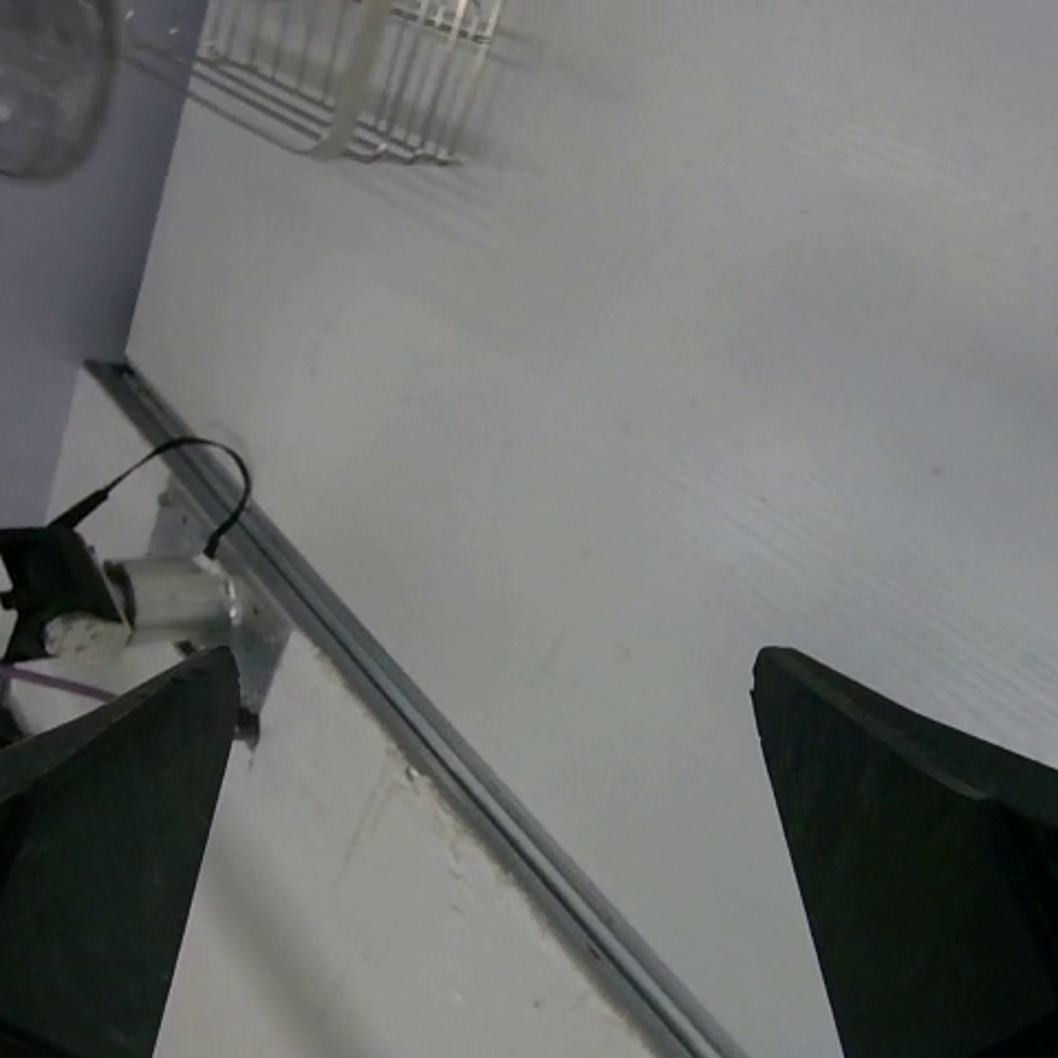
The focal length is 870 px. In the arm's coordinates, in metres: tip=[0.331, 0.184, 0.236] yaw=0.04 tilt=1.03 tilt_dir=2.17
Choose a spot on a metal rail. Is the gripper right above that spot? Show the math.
Metal rail: at (631, 981)
Spot straight below the gripper: (924, 576)
Offset right in the picture ≈ -0.138 m
Offset up in the picture ≈ -0.212 m
Picture right, in the arm's axes = (cos(yaw), sin(yaw)) = (cos(0.04), sin(0.04)) = (0.999, 0.040)
Picture up, in the arm's axes = (-sin(yaw), cos(yaw)) = (-0.040, 0.999)
Move = offset right × picture right + offset up × picture up = -0.138 × (0.999, 0.040) + (-0.212) × (-0.040, 0.999) = (-0.129, -0.217) m
New position = tip + move = (0.331, 0.184) + (-0.129, -0.217) = (0.202, -0.033) m
Distance to move = √((-0.129)² + (-0.217)²) = 0.252 m
Lined up (within 0.02 m)? 0.252 ≥ 0.02, so no
